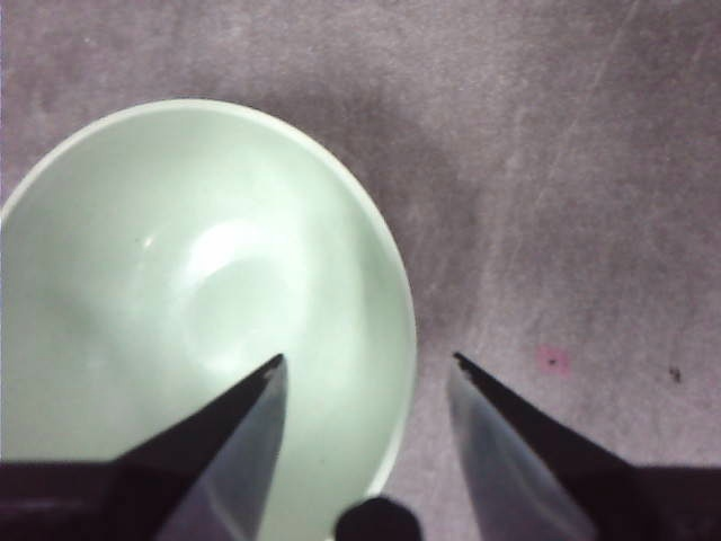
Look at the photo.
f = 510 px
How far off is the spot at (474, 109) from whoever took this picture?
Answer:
About 18.3 centimeters.
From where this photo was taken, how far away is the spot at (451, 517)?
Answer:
About 17.6 centimeters.
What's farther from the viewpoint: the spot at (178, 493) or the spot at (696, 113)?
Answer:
The spot at (696, 113).
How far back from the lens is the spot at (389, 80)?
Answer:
About 18.9 centimeters.
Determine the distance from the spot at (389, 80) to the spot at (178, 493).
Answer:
About 16.0 centimeters.
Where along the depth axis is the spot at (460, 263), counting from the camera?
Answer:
About 18.0 centimeters.
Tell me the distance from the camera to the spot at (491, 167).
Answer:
About 18.0 centimeters.
